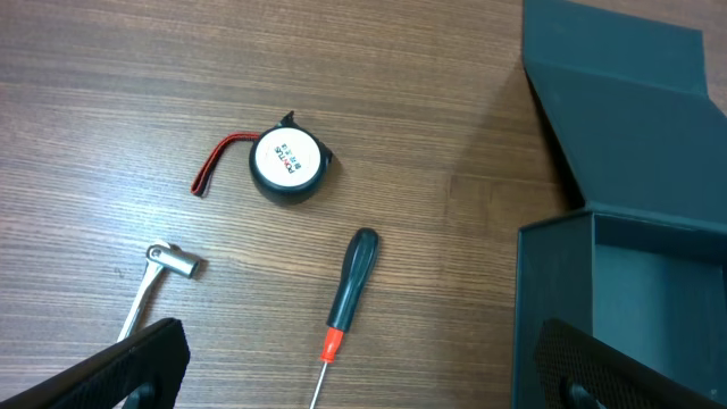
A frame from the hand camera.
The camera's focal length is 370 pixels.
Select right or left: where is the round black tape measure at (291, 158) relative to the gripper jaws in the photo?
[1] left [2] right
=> 1
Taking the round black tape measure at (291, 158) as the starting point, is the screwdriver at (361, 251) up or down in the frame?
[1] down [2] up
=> 1
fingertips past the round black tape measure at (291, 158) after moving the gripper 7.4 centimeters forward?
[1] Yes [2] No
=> 2
